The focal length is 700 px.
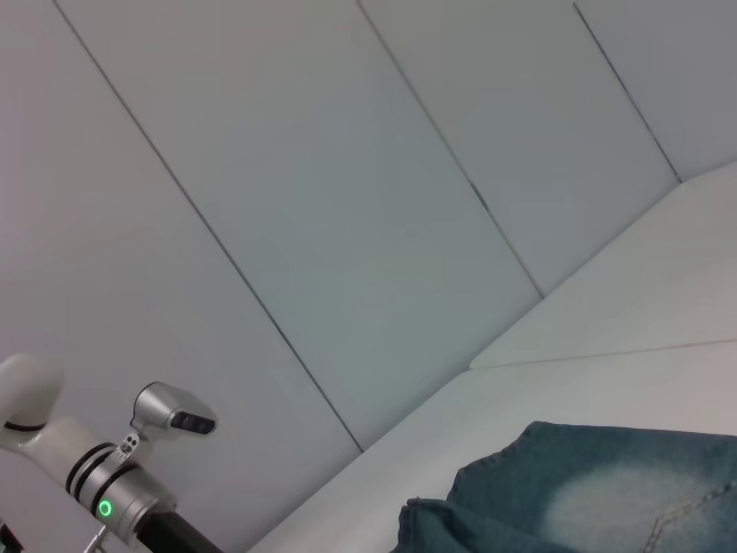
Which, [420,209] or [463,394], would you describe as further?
[420,209]

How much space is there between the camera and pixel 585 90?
119.8 cm

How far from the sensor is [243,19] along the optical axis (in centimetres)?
98.1

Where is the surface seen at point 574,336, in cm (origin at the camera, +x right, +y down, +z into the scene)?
(24.7, 7.1, 86.7)

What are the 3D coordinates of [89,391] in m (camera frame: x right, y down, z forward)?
(-0.345, 0.135, 0.851)

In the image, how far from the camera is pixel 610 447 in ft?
1.842

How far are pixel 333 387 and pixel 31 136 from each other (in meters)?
0.497

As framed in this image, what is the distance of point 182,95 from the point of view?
93.8 cm

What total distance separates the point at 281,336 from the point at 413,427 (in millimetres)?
216

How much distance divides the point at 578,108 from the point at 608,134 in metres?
0.071

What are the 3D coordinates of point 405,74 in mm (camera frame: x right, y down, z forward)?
(48, -315, 1072)

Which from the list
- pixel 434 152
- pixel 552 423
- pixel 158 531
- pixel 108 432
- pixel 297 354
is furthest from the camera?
pixel 434 152

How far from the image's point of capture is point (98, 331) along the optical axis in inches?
34.02

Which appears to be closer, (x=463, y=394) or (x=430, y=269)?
(x=463, y=394)

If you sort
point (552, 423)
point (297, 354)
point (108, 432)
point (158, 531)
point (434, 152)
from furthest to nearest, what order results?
point (434, 152), point (297, 354), point (108, 432), point (552, 423), point (158, 531)

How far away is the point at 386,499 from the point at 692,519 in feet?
1.261

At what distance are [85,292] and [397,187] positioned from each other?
456 millimetres

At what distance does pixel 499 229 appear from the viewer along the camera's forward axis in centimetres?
110.3

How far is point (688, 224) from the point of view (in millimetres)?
1019

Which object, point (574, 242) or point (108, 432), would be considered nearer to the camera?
point (108, 432)

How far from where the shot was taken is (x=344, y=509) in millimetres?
801

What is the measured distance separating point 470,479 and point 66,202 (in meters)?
0.587

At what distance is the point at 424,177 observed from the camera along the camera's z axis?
1063mm
